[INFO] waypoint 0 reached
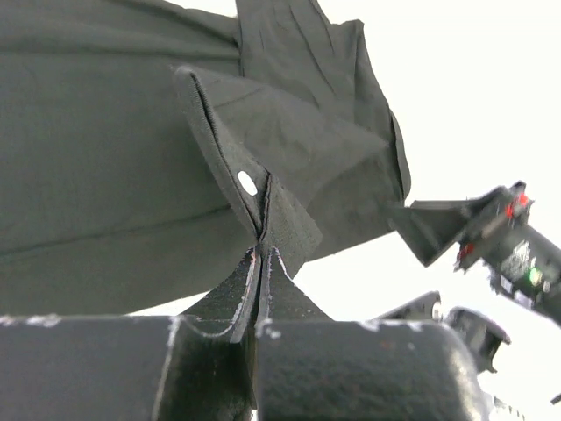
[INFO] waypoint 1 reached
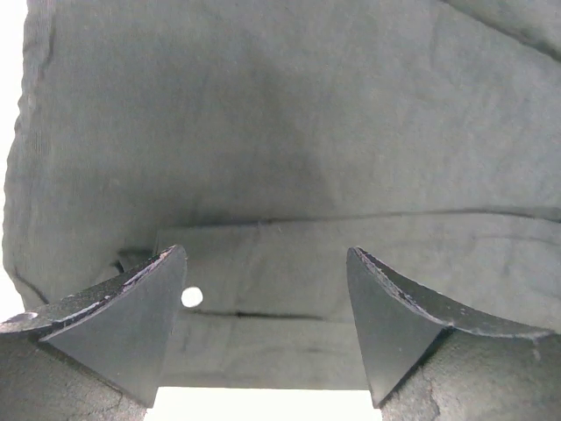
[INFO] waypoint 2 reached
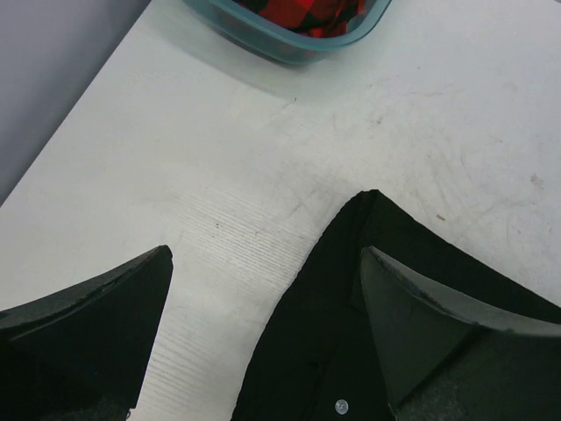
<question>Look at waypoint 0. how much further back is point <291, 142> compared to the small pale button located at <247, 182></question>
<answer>27 cm</answer>
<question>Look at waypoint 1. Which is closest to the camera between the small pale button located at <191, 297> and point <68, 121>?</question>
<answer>point <68, 121></answer>
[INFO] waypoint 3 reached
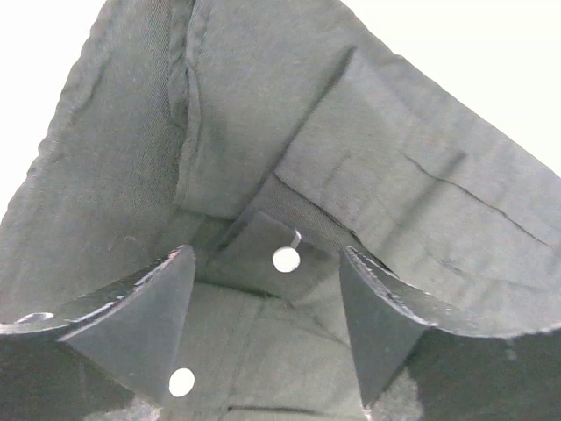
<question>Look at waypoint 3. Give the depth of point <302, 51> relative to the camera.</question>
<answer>15 cm</answer>
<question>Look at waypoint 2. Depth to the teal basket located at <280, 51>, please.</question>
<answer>35 cm</answer>
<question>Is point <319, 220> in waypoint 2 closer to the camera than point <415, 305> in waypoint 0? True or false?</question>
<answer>true</answer>
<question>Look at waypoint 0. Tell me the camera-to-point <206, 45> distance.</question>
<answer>40 cm</answer>
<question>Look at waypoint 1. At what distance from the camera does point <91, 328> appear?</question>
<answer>7 cm</answer>
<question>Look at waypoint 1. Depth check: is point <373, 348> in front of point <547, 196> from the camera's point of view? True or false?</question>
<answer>true</answer>
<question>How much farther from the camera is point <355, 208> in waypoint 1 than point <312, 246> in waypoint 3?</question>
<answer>4 cm</answer>
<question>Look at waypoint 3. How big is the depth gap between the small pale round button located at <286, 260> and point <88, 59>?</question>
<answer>5 cm</answer>
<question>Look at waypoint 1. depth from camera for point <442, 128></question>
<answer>20 cm</answer>
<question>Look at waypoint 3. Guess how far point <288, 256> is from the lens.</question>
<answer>17 cm</answer>
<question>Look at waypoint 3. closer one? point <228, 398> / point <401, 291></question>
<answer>point <401, 291></answer>
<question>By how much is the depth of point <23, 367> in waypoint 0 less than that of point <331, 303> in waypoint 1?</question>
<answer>21 cm</answer>
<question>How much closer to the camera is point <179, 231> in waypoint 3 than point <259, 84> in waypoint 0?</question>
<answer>27 cm</answer>
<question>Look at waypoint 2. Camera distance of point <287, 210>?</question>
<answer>35 cm</answer>
